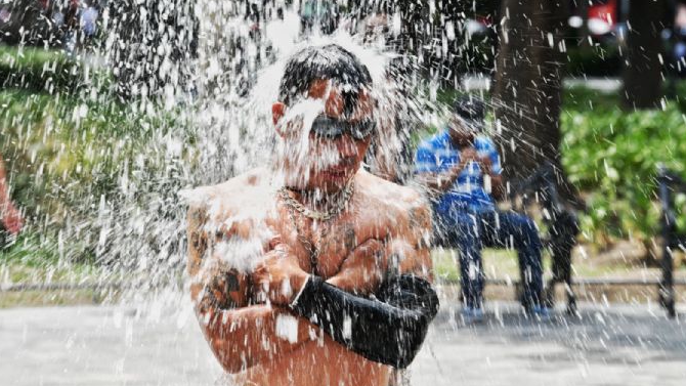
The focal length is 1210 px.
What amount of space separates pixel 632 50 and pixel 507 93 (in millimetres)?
7871

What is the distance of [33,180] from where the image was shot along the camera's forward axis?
1218cm

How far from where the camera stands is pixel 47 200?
39.6 feet

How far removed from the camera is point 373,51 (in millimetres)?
2942

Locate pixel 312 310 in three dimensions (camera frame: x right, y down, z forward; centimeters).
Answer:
(-6, 25, 255)

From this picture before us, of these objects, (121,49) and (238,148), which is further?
(121,49)

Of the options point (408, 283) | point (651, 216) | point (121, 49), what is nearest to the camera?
point (408, 283)

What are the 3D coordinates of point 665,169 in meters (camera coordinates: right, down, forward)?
(2.57, -0.19, 9.62)

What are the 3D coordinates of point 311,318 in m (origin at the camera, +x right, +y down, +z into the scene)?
(-0.07, 0.27, 2.57)

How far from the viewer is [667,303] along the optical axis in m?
9.34

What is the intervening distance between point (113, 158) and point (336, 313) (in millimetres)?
9731

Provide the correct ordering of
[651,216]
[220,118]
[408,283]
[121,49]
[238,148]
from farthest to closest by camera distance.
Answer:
[121,49] → [651,216] → [220,118] → [238,148] → [408,283]

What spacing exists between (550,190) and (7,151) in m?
5.75

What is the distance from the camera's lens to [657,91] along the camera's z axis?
18.3 m

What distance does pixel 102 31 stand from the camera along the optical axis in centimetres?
1525

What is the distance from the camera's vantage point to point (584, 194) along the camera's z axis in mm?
12622

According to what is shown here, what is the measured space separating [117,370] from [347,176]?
4.63 m

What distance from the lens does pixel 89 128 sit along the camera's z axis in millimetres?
12441

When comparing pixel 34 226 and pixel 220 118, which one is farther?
pixel 34 226

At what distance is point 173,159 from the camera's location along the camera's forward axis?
1157 cm

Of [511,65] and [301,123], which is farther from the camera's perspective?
[511,65]

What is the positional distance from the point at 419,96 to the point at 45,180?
4.14 metres

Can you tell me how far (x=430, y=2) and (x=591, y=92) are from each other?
7750 millimetres
